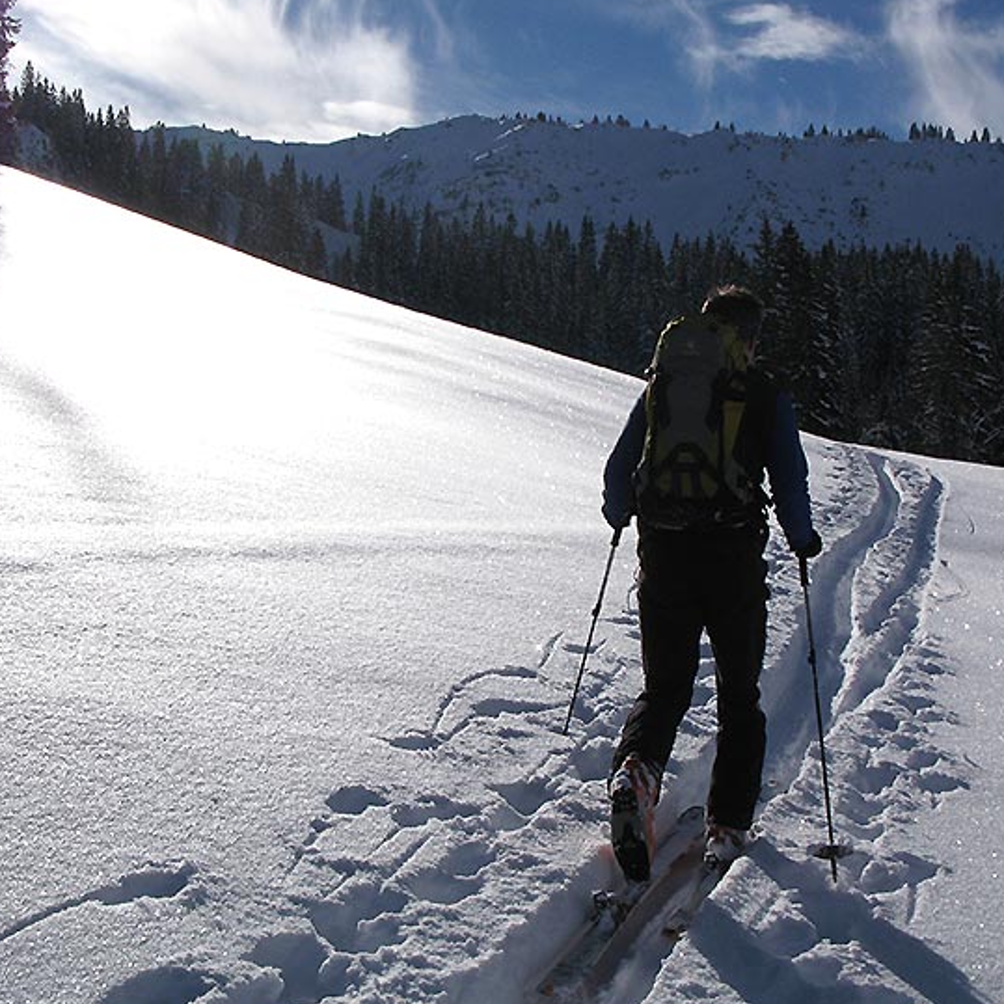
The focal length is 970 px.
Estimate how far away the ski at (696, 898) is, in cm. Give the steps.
Endpoints: (717, 861), (673, 939)
Physical span ≈ 35.9 cm
Apparent span = √((717 - 673)² + (939 - 861)²) = 90 px
Distance = focal length · physical span / apparent span = 970 · 35.9 / 90 = 386.9 cm
